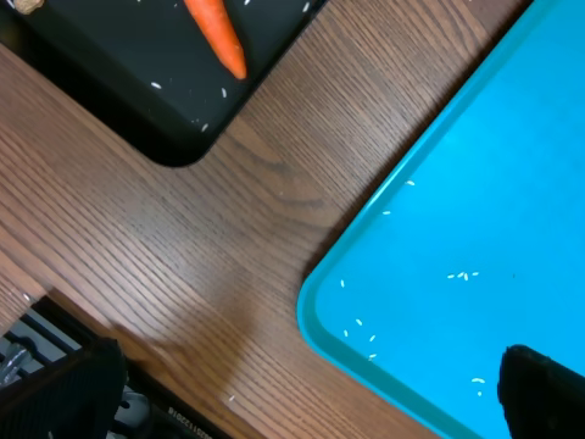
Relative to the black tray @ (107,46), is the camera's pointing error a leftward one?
no
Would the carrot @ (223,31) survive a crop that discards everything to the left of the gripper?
no
